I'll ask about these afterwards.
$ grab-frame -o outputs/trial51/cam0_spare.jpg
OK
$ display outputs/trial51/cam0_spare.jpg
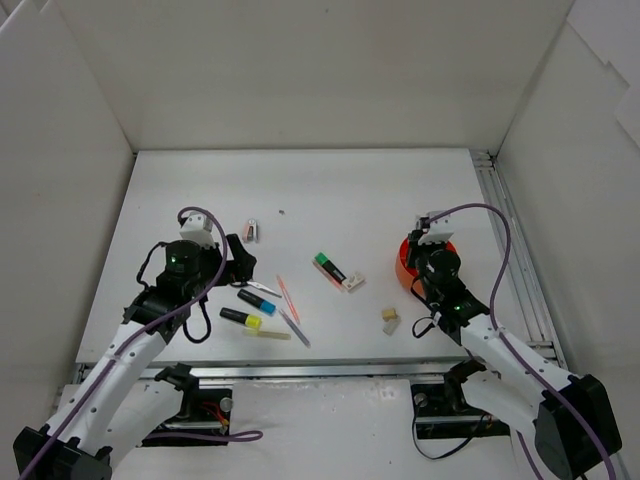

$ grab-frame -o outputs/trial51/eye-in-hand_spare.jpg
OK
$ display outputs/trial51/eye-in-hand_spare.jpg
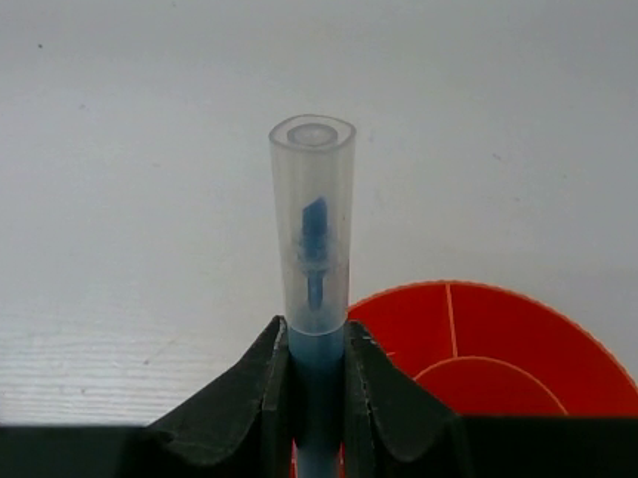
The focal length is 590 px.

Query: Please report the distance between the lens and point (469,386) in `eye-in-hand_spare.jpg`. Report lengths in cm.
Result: 21
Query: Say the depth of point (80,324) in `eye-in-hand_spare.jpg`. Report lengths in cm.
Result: 33
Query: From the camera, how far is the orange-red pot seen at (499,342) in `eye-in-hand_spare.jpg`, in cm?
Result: 24
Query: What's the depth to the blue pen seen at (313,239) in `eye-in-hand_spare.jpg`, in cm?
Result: 11
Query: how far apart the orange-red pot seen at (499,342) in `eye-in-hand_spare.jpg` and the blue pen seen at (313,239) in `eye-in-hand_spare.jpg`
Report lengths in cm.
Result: 16
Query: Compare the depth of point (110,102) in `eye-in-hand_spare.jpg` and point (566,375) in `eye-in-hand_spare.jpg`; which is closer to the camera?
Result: point (566,375) in `eye-in-hand_spare.jpg`
